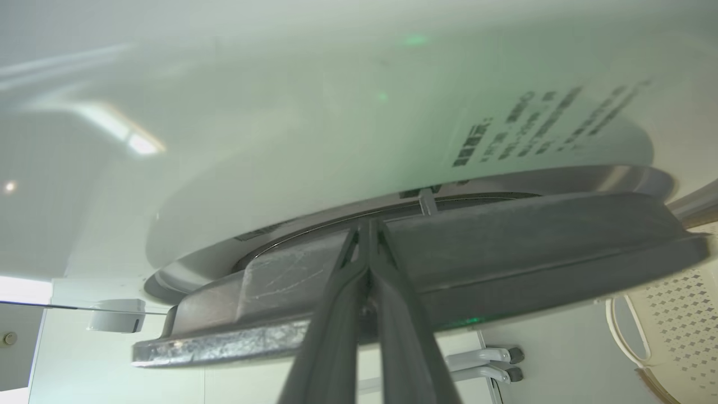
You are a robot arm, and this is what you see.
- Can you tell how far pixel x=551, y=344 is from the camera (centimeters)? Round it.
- It's about 69 cm away.
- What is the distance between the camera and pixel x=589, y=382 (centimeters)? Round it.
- The depth is 57 cm.
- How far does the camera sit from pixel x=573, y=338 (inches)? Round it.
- I'd say 24 in.
